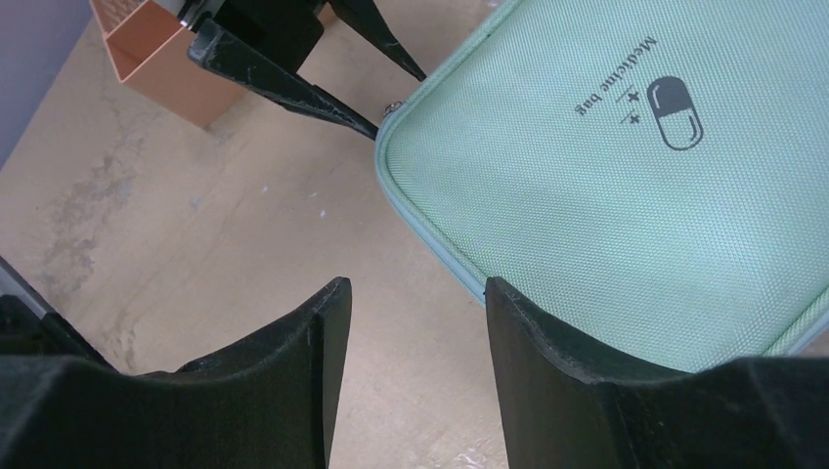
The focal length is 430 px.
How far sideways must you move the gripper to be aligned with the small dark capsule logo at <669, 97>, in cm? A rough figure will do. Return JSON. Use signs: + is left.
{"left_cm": -12}
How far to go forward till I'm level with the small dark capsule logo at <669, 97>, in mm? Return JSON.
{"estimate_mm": 102}
